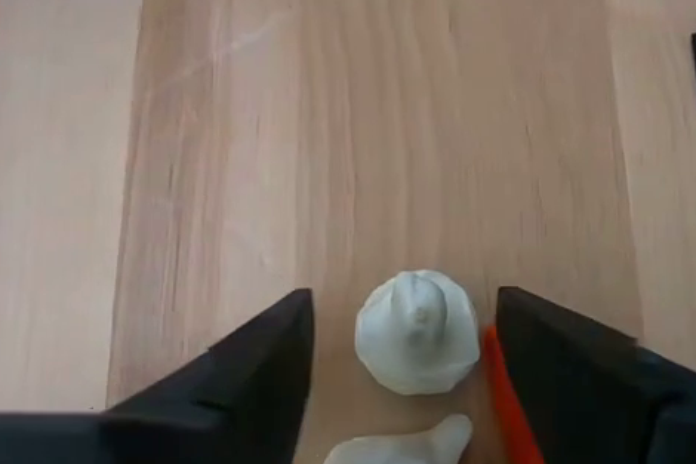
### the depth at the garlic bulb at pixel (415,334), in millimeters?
Roughly 110 mm from the viewpoint.

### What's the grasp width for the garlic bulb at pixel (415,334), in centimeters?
The garlic bulb at pixel (415,334): about 2.9 cm.

